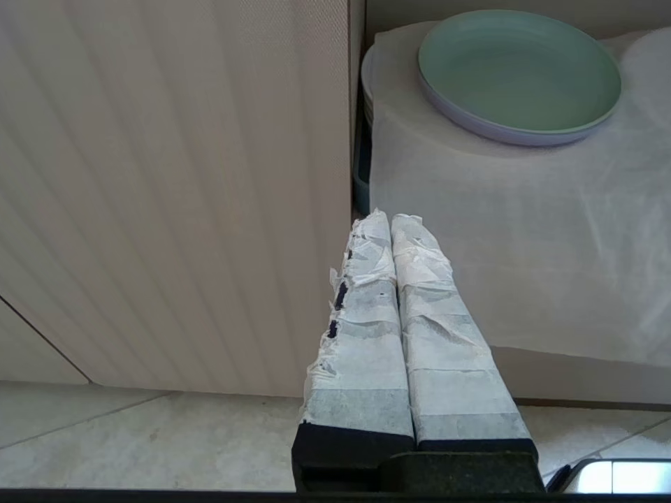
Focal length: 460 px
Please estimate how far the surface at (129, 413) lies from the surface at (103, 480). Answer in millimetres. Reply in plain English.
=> The distance from the surface at (129, 413) to the surface at (103, 480) is 98 mm.
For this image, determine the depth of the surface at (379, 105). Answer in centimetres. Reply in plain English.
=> Looking through the camera, the surface at (379, 105) is about 41.5 cm away.
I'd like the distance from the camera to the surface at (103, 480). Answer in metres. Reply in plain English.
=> Measured from the camera, the surface at (103, 480) is 0.678 m away.
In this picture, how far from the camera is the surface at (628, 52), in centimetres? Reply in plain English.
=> From the viewpoint of this photo, the surface at (628, 52) is 48.5 cm away.
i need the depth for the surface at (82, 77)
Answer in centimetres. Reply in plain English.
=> The surface at (82, 77) is at a depth of 29.8 cm.
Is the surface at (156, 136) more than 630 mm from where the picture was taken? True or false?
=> false
